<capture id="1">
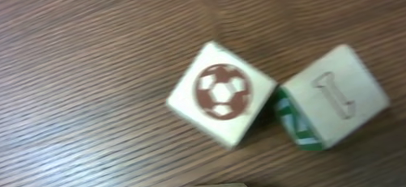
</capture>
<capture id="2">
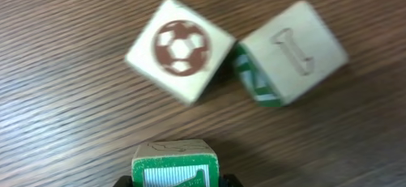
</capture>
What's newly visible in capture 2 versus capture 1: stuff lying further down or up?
down
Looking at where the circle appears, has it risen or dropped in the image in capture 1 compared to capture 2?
dropped
